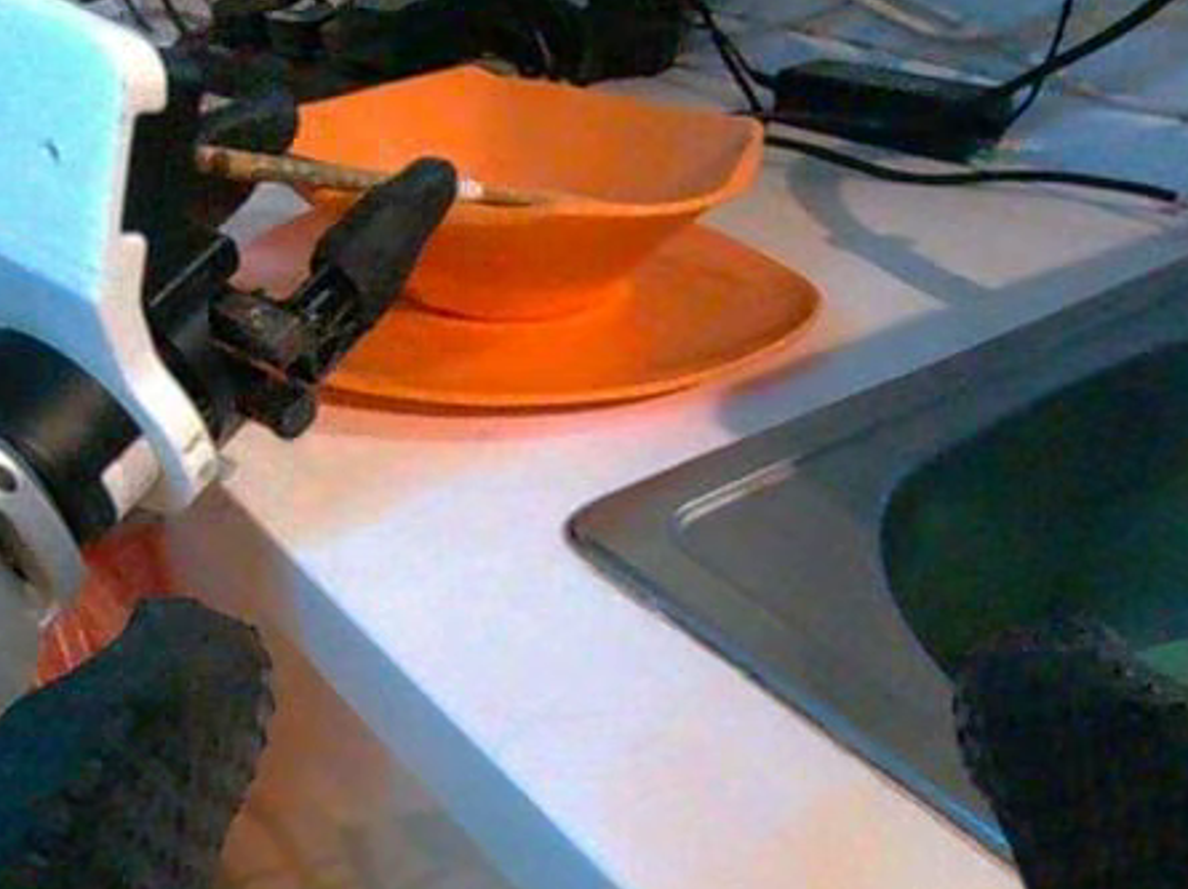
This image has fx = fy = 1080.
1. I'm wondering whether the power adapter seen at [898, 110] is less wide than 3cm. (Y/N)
N
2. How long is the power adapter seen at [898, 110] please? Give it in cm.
13.8cm
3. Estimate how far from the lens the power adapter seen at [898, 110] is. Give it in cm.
60.1cm
